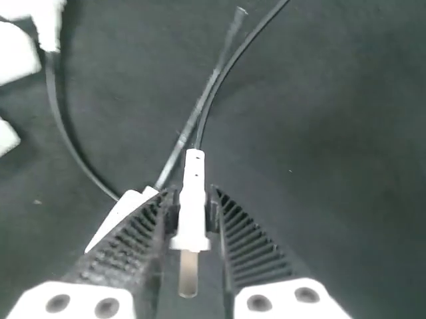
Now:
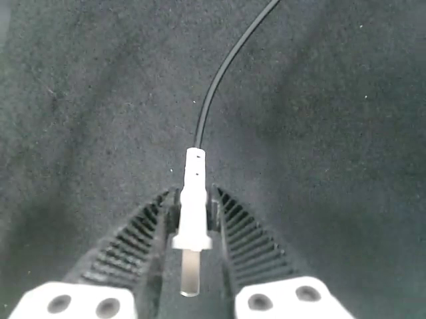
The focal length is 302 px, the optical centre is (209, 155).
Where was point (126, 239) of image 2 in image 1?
on the gripper
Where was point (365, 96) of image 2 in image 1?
out of view
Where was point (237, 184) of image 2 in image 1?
[313, 248]
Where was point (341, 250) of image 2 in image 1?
out of view
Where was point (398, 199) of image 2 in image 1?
out of view
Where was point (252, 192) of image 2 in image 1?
[324, 259]
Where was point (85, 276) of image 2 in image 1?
on the gripper
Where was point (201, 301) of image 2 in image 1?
out of view
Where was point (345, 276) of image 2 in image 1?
out of view
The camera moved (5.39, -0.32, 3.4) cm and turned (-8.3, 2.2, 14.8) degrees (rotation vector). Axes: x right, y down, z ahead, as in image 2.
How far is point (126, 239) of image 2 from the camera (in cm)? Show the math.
In image 1: it moves with the camera, so can't triangulate
Depth by eye ≈ 9.4 cm
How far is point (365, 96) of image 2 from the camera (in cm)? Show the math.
In image 1: out of view, so can't triangulate
Depth by eye ≈ 17.1 cm
